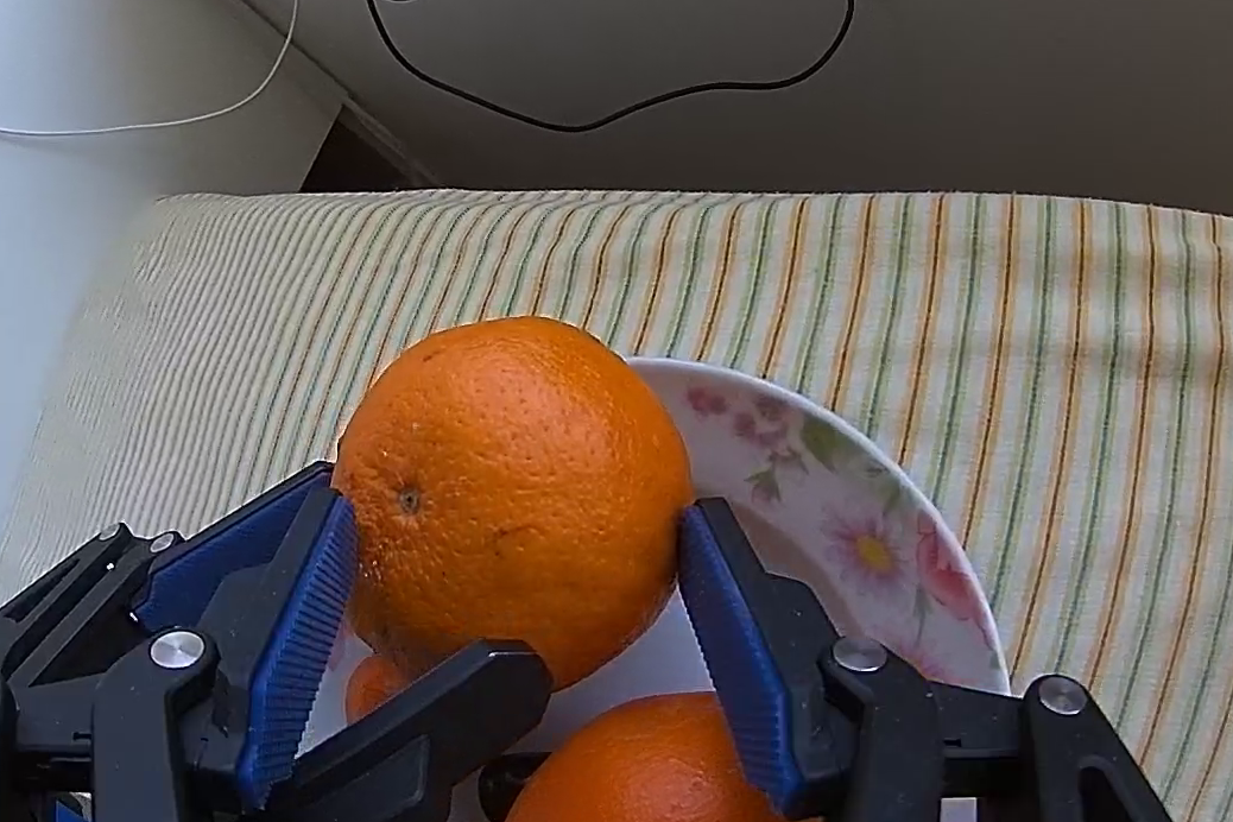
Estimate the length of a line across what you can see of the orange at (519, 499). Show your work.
True span ≈ 5.8 cm
Endpoints: (336, 485), (680, 512)
Apparent span = √((680 − 336)² + (512 − 485)²) = 345 px
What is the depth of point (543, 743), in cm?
15.4
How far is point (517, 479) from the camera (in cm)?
10.8
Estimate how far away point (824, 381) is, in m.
0.162
